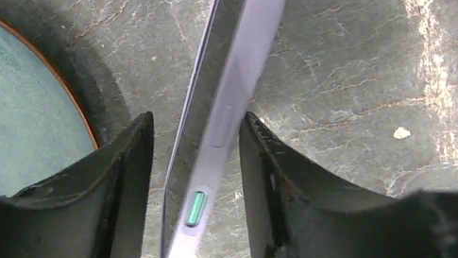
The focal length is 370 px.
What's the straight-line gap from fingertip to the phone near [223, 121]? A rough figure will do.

0.01 metres

